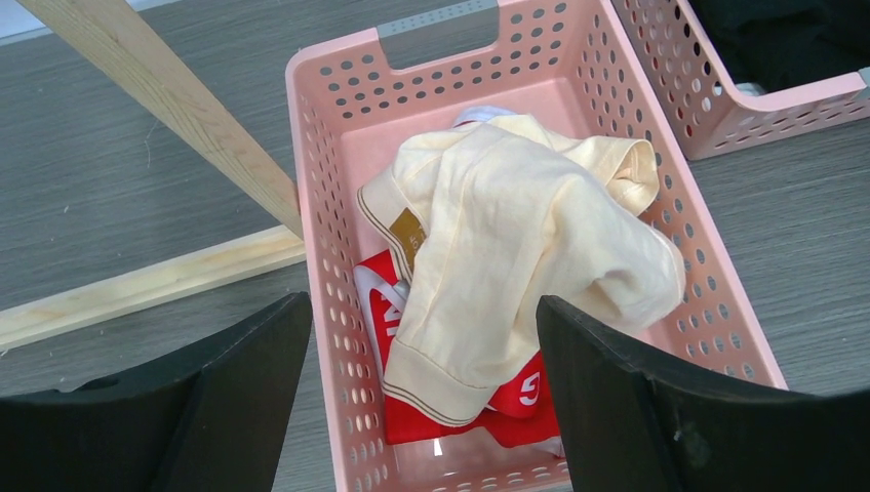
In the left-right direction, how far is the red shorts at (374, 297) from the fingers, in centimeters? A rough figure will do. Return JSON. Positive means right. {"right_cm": -3}
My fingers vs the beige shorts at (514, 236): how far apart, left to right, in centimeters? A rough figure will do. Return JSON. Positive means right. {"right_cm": 4}
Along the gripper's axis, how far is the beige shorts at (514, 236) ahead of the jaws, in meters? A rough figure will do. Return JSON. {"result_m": 0.05}
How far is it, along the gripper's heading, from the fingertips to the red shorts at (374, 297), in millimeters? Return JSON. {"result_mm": 86}
